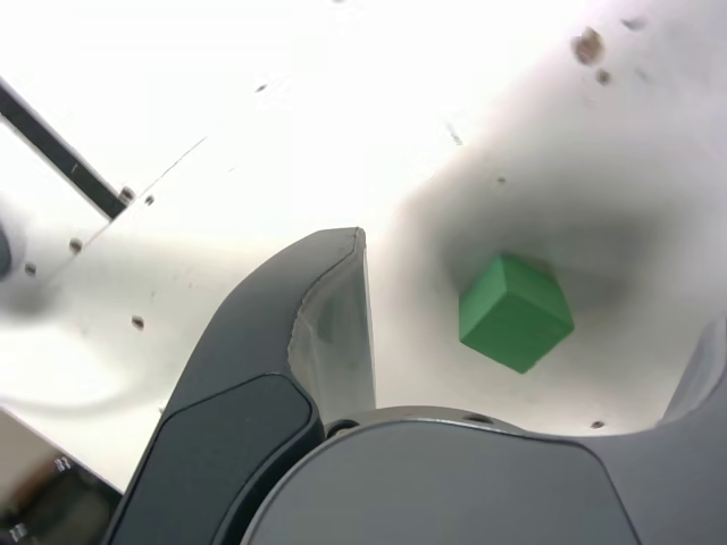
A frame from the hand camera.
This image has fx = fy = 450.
- the green cube measured width: 0.051 metres
- the green cube camera range: 0.215 metres
